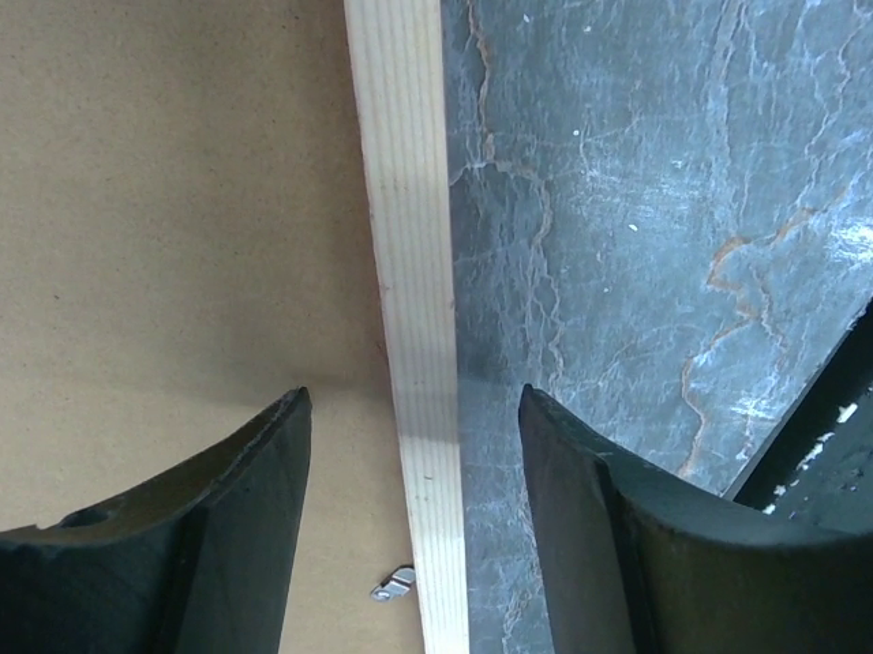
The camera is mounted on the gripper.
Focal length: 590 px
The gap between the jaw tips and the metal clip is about 8.8 cm.
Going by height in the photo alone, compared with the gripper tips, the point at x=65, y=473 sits lower.
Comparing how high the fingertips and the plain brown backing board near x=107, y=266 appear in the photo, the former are lower.
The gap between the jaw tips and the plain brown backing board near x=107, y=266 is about 8.0 cm.
